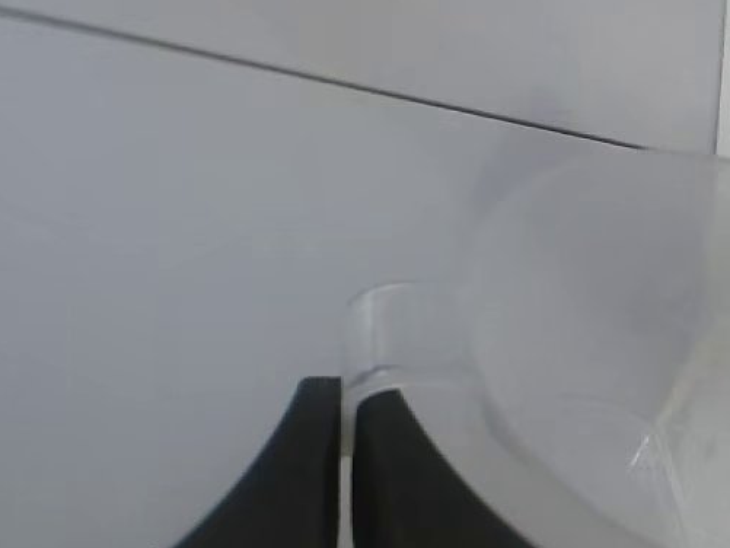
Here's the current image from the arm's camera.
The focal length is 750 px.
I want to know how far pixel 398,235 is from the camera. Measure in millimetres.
about 402 millimetres
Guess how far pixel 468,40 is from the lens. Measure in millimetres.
about 437 millimetres
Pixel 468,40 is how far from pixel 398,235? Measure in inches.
about 5 inches
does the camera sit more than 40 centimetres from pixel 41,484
no
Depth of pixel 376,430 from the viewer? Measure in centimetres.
about 10 centimetres
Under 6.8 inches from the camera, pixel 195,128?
no
